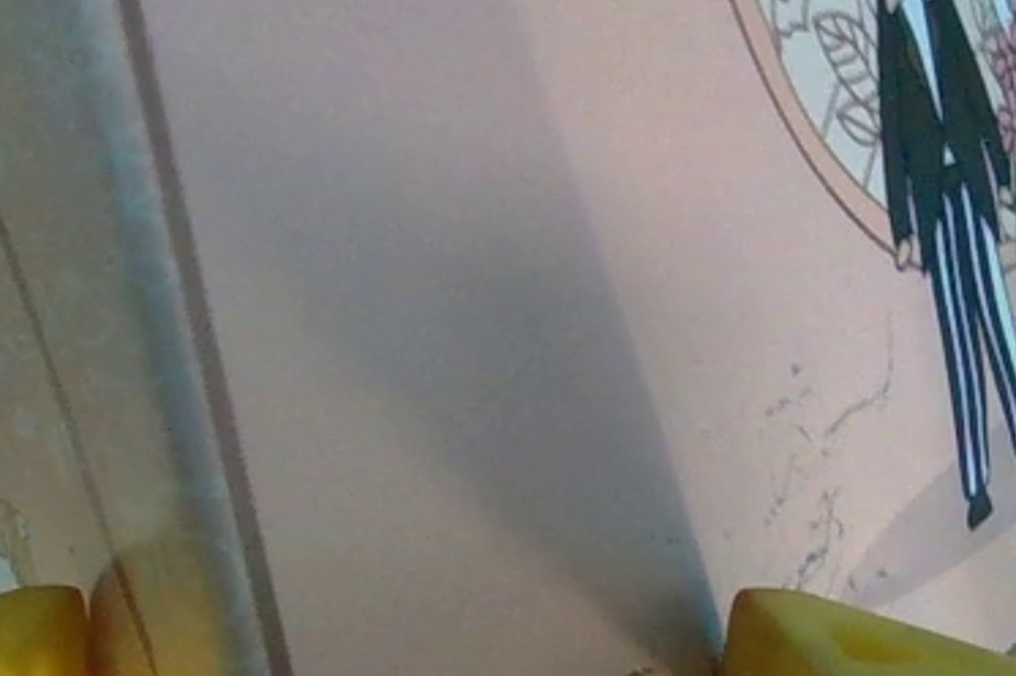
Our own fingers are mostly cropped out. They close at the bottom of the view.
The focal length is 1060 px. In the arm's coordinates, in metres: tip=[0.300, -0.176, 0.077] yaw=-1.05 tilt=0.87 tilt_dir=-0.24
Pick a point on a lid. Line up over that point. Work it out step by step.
Lid: at (551, 156)
Spot straight below the gripper: (403, 650)
Error right in the image ~ 0.003 m
Error up in the image ~ 0.042 m
Image right, in the arm's axes = (cos(yaw), sin(yaw)) = (cos(-1.05), sin(-1.05)) = (0.498, -0.867)
Image up, in the arm's axes = (-sin(yaw), cos(yaw)) = (0.867, 0.498)
Move = error right * image right + error up * image up = 0.003 * (0.498, -0.867) + 0.042 * (0.867, 0.498) = (0.038, 0.018) m
New position = tip + move = (0.300, -0.176) + (0.038, 0.018) = (0.338, -0.158) m
Length of the move = sqrt(0.038**2 + 0.018**2) = 0.042 m
Lined up before the move (within 0.02 m)? 0.042 >= 0.02, so no
